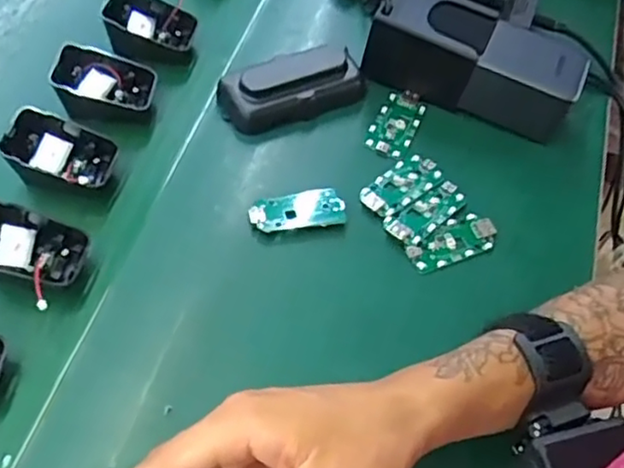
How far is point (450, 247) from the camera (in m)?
0.426
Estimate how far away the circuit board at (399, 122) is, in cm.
47.8
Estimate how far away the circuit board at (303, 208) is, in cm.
42.6
